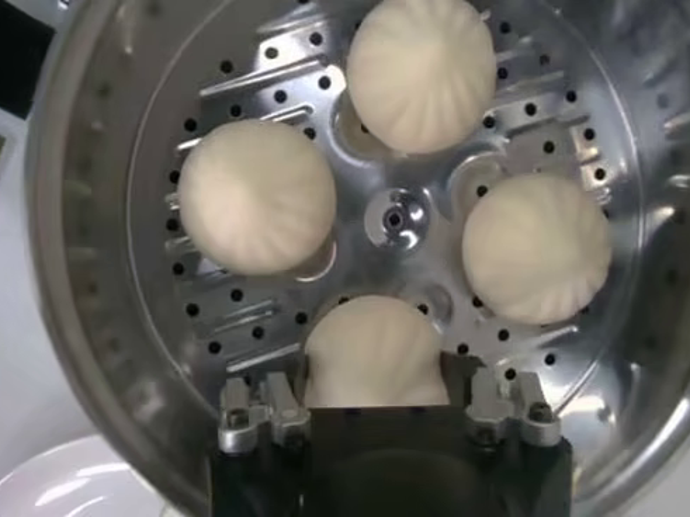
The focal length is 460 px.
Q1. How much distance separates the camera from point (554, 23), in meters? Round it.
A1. Maybe 0.24 m.

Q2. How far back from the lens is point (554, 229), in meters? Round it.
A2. I'd estimate 0.21 m.

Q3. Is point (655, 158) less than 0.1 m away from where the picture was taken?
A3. no

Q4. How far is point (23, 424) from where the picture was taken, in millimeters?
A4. Point (23, 424) sits about 397 mm away.

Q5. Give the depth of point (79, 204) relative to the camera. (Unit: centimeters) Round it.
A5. Estimated at 20 cm.

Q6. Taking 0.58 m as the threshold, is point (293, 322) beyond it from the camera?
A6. no

